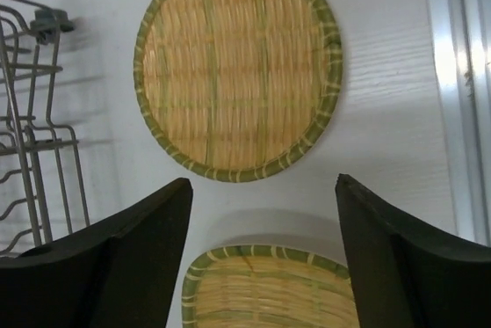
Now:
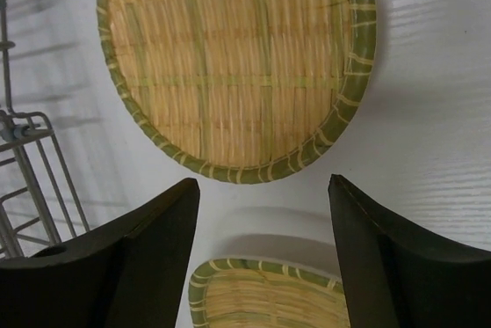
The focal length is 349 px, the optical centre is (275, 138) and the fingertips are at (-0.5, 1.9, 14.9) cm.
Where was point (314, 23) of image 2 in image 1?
[300, 63]
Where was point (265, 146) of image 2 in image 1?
[260, 152]
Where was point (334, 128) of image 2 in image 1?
[314, 133]
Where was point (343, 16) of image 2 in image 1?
[321, 58]
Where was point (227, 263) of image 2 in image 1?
[223, 251]
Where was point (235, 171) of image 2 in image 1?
[235, 172]
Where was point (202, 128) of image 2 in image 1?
[209, 140]
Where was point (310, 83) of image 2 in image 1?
[297, 104]
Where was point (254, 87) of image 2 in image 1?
[253, 108]
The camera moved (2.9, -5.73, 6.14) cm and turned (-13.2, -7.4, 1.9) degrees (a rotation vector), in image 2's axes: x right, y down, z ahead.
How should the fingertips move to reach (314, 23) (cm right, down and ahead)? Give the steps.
In image 1: (300, 63)
Lens distortion: small
Without the rotation = (300, 63) rotated by (13.2, 7.4, -1.9) degrees = (346, -31)
Disparity in y = -31 - 23 = -54 px
Pixels from centre = -31 - 138 = -169 px
Depth = (focal length * move down - pixels from centre * move ahead) / disparity = (349 * (-5.73) - (-169) * 6.14) / (-54) = (-1999.77 - (-1037.66)) / (-54) = -962.11 / (-54) = 17.8 cm
Right of the camera = (x - centre x) * depth / focal length = (314 - 275) * 17.8 / 349 = 2.0 cm
Down from the camera = (y - centre y) * depth / focal length = (23 - 138) * 17.8 / 349 = -5.9 cm
From the fingertips = (right, down, depth) - fingertips = (2.0, -5.9, 17.8) - (-0.5, 1.9, 14.9) = (2.5, -7.8, 2.9) cm
Between the fingers? no
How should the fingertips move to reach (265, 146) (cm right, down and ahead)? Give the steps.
In image 1: (260, 152)
Lens distortion: small
Without the rotation = (260, 152) rotated by (13.2, 7.4, -1.9) degrees = (305, 70)
Disparity in y = 70 - 146 = -76 px
Pixels from centre = 70 - 138 = -68 px
Depth = (focal length * move down - pixels from centre * move ahead) / disparity = (349 * (-5.73) - (-68) * 6.14) / (-76) = (-1999.77 - (-417.52)) / (-76) = -1582.25 / (-76) = 20.8 cm
Right of the camera = (x - centre x) * depth / focal length = (265 - 275) * 20.8 / 349 = -0.6 cm
Down from the camera = (y - centre y) * depth / focal length = (146 - 138) * 20.8 / 349 = 0.5 cm
From the fingertips = (right, down, depth) - fingertips = (-0.6, 0.5, 20.8) - (-0.5, 1.9, 14.9) = (-0.1, -1.4, 5.9) cm
Between the fingers? no
